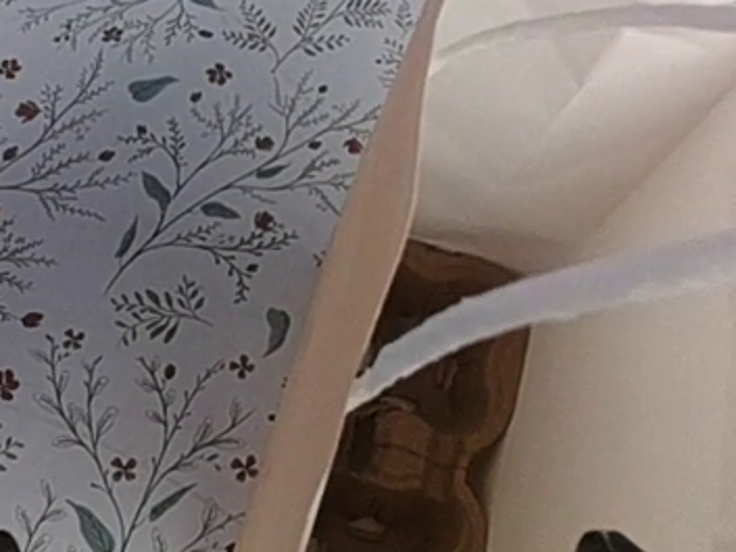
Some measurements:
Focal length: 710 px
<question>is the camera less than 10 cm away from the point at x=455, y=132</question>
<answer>no</answer>
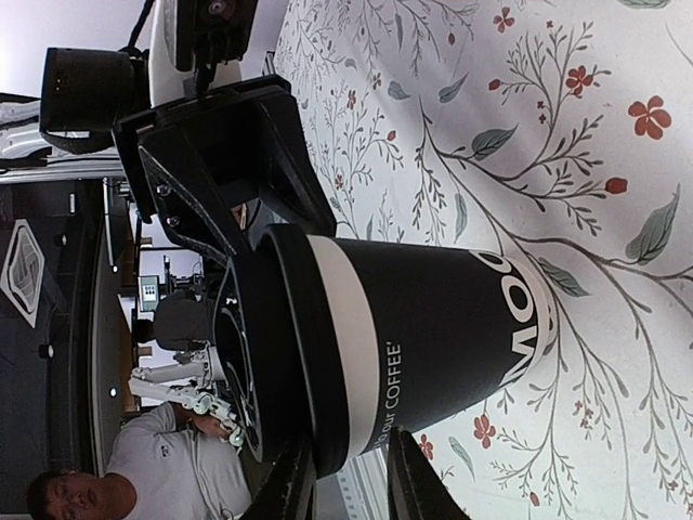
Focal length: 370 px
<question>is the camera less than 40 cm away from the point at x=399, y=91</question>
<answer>yes</answer>
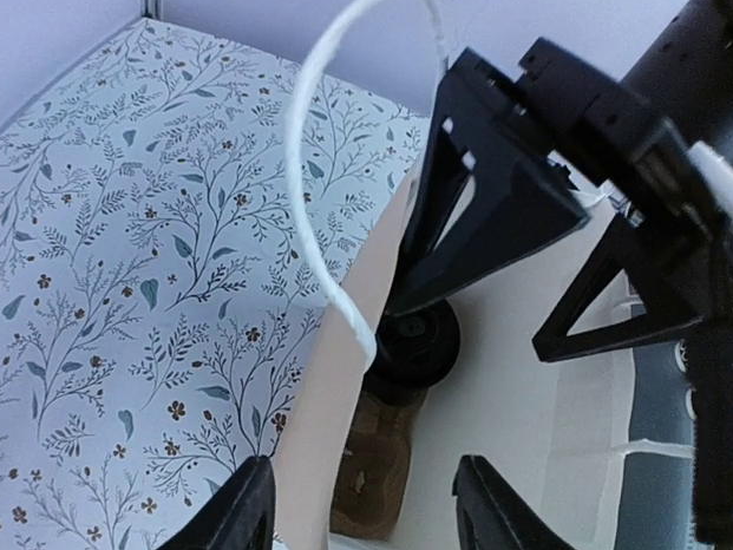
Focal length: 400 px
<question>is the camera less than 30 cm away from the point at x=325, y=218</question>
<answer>no</answer>
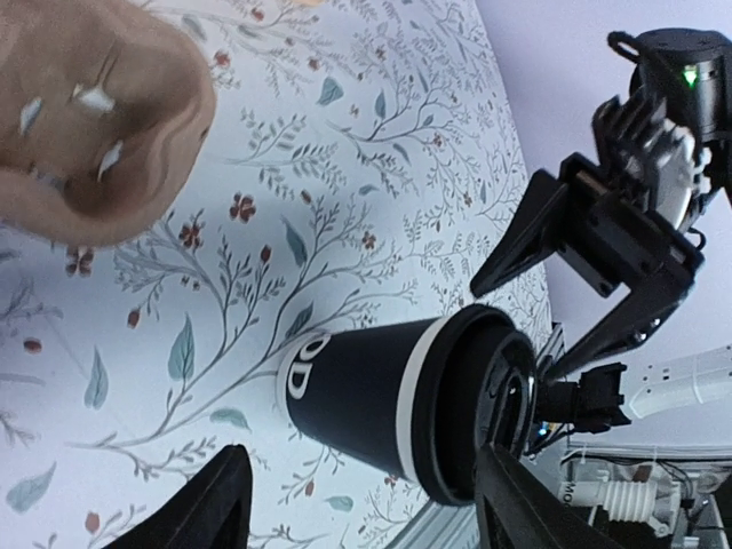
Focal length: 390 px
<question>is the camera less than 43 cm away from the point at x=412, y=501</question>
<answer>yes</answer>
